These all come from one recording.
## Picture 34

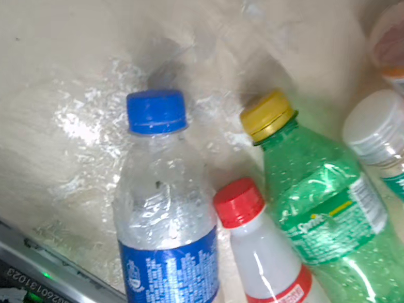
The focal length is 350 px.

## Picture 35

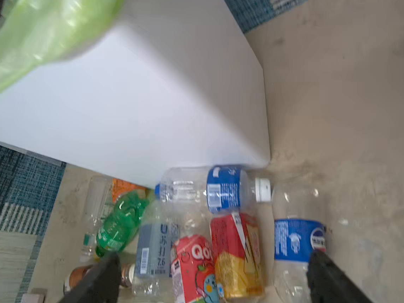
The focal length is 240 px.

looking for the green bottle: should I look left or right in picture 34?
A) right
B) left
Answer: A) right
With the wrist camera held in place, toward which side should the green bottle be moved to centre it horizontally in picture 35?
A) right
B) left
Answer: A) right
